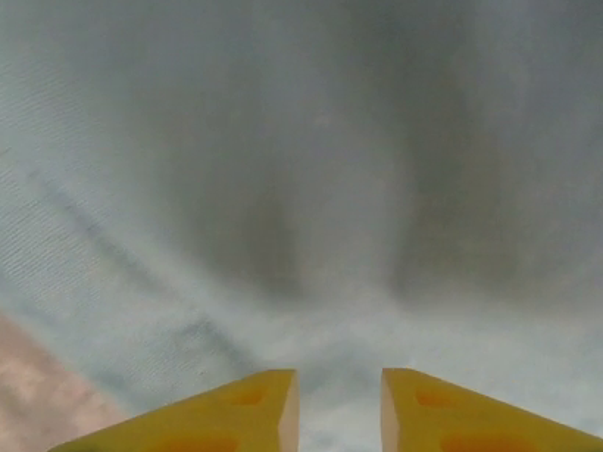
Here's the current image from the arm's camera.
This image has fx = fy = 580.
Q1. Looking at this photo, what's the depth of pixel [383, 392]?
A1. 8.8 cm

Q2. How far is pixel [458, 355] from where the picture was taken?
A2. 12.6 cm

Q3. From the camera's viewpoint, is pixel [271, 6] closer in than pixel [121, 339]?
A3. yes

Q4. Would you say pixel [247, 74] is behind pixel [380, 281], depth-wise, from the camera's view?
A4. no

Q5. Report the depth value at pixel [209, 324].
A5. 12.2 cm

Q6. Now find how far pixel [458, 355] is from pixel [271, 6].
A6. 8.3 cm

